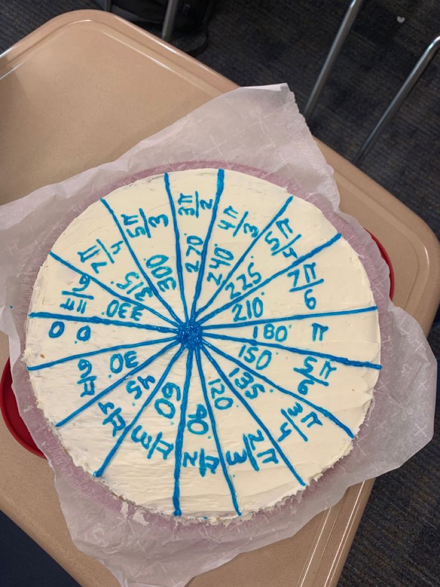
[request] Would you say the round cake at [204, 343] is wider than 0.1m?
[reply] yes
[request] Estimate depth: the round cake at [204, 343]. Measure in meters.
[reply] 0.655m
